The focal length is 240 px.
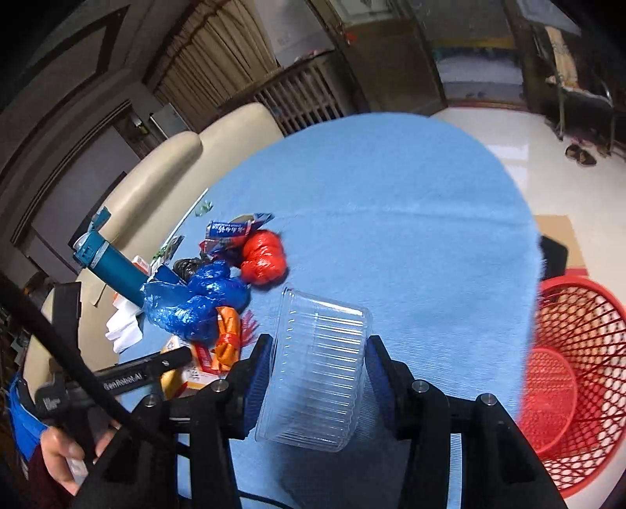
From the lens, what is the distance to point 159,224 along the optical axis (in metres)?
0.665

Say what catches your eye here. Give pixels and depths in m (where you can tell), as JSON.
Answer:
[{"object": "clear plastic clamshell container", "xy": [317, 368]}, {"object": "round table", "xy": [411, 219], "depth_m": 0.248}, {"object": "red mesh waste basket", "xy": [567, 376]}, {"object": "cream sofa", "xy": [164, 172], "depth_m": 0.619}]

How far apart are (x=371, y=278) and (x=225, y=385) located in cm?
17.9

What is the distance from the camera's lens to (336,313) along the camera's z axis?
0.147 meters

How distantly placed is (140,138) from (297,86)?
11.273 feet

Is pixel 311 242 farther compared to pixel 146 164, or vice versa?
pixel 146 164

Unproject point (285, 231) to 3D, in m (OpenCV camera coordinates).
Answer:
(-0.043, -0.065, 0.340)

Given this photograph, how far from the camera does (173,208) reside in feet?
2.267

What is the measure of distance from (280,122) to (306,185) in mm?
2189

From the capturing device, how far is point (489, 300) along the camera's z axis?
0.522 feet

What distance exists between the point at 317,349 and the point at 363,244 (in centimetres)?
15.1

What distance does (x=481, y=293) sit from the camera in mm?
166

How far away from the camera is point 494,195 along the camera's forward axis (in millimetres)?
211

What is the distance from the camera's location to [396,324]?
0.188 m

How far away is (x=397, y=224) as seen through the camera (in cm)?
25.2

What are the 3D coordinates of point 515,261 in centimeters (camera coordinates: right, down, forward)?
(18.0, -1.3, 16.2)

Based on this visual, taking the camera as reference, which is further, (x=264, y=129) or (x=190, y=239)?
(x=264, y=129)

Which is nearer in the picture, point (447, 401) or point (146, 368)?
point (447, 401)
